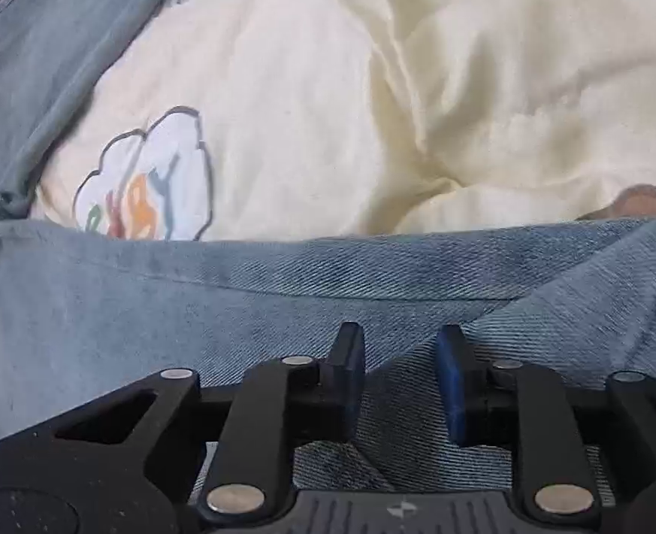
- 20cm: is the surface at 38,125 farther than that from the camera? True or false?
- true
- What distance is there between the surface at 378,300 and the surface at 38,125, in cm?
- approximately 37.6cm
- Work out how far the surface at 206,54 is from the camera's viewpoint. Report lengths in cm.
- approximately 29.3cm
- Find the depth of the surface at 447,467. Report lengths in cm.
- approximately 13.3cm
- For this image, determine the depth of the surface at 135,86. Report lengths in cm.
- approximately 34.6cm
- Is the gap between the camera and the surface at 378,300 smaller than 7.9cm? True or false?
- false
